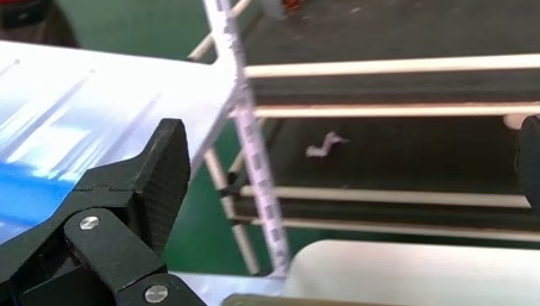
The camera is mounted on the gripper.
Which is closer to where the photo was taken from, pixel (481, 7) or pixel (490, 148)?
pixel (481, 7)
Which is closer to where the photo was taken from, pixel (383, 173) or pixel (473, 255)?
pixel (473, 255)
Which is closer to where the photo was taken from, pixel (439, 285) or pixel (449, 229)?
pixel (439, 285)
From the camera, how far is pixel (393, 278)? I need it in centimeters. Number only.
76
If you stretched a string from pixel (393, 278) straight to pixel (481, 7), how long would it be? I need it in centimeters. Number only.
92
